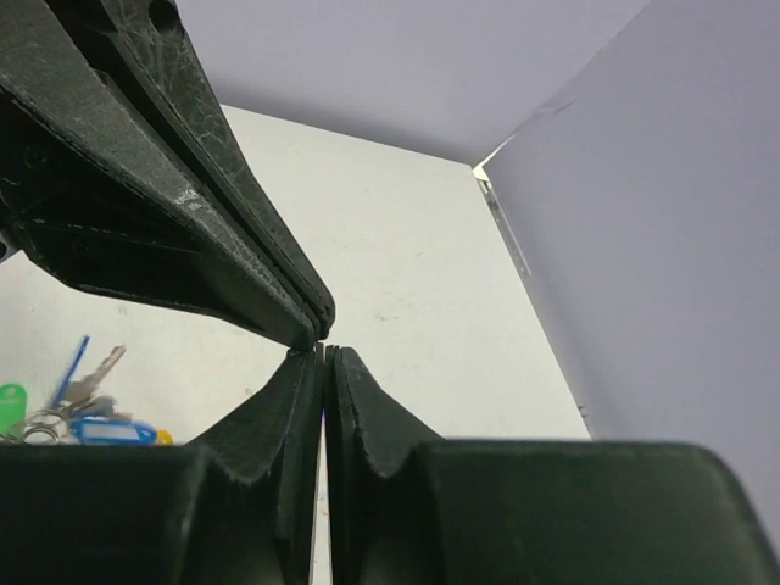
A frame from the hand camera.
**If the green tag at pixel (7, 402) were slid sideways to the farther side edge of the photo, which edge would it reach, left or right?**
right

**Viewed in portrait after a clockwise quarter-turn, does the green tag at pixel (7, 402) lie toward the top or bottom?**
top

